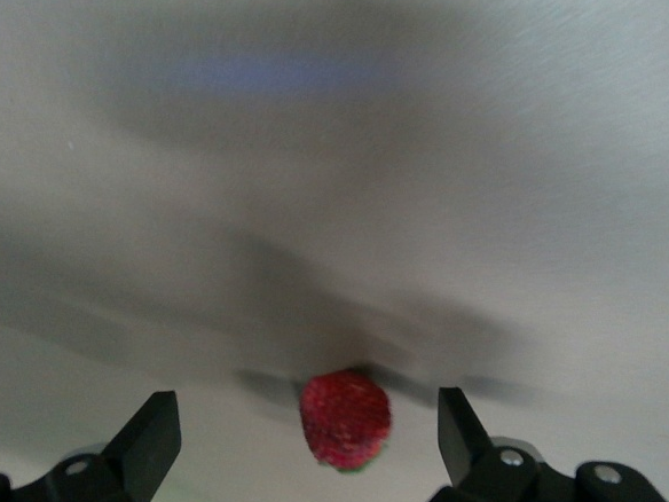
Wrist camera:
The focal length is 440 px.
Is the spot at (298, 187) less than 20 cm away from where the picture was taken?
Yep
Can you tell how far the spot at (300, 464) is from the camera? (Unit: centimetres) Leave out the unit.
17.8
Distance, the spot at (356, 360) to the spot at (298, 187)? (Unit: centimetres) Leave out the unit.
6.4
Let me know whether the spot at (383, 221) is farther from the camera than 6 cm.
Yep
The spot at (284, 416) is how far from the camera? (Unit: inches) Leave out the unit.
6.6
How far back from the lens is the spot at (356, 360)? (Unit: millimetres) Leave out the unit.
154
